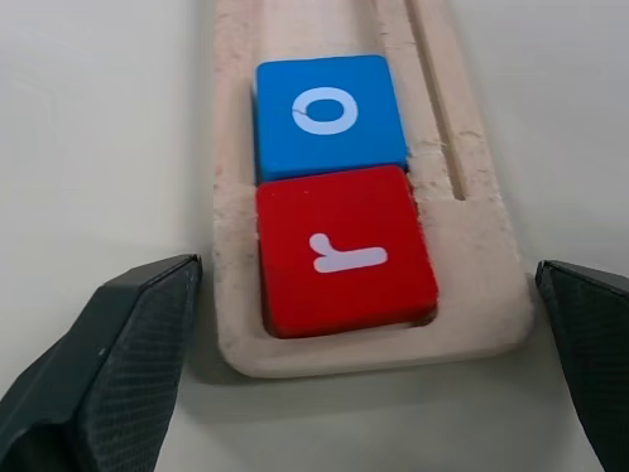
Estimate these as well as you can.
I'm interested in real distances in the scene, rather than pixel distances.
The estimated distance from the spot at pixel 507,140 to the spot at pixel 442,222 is 1.4 inches.
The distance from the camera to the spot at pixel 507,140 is 4.7 inches.
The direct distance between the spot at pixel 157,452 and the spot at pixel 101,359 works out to 1.0 inches.
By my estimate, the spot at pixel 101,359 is 2.4 inches from the camera.
